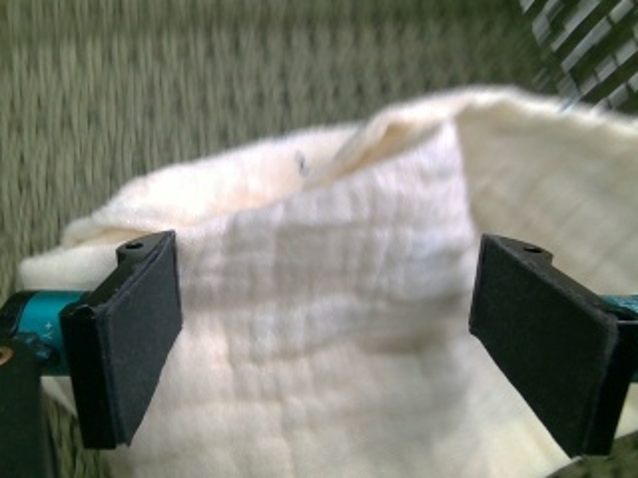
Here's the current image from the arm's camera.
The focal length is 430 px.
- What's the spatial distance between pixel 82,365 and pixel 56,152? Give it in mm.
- 116 mm
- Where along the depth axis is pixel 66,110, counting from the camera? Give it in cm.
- 15.5 cm
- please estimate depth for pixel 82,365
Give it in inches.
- 2.5 in
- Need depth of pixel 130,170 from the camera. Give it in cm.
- 15.2 cm
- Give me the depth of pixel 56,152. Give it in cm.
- 14.9 cm
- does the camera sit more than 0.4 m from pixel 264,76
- nope
